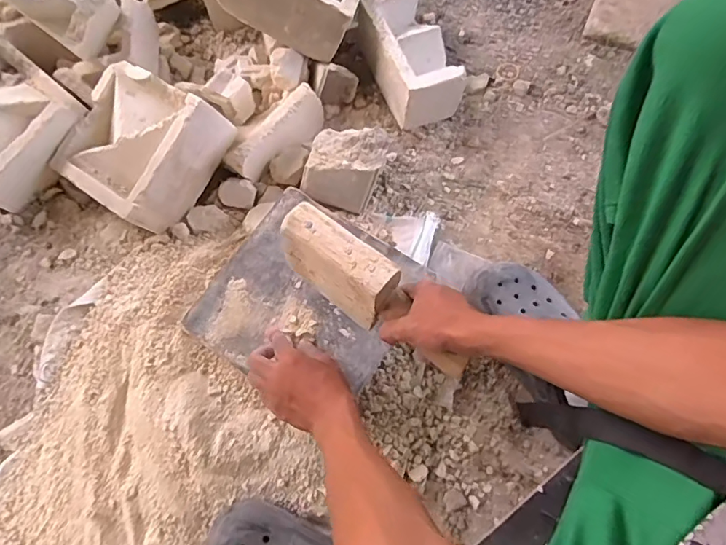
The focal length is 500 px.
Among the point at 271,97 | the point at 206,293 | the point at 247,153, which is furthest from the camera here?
the point at 271,97

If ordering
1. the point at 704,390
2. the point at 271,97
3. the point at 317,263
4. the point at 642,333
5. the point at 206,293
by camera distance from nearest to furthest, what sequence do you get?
1. the point at 704,390
2. the point at 642,333
3. the point at 317,263
4. the point at 206,293
5. the point at 271,97

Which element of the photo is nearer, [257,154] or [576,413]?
[576,413]

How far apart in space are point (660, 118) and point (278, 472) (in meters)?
0.53

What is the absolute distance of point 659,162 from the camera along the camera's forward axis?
355 mm

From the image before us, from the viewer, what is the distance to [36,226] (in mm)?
768

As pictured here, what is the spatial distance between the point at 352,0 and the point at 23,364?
0.71 m

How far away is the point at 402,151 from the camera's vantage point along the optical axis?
2.686 ft

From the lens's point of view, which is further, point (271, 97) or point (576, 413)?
point (271, 97)

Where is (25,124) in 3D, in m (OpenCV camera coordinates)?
(-0.505, -0.220, 0.735)

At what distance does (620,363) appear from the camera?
0.37 meters

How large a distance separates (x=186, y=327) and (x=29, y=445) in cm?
25.5

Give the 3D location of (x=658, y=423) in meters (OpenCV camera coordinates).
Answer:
(0.209, 0.107, 0.361)

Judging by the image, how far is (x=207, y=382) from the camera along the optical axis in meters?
0.62

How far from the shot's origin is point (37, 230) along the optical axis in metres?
0.77

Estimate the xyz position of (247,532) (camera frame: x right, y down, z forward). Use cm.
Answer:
(-12.1, 27.2, 52.1)

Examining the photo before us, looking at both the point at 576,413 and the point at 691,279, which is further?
the point at 576,413

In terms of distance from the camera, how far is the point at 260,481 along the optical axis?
597 millimetres

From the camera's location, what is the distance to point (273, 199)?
75.1cm

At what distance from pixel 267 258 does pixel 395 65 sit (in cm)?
35.5

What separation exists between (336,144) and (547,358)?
0.44m

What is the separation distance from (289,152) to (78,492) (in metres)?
0.54

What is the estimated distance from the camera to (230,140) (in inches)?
29.50
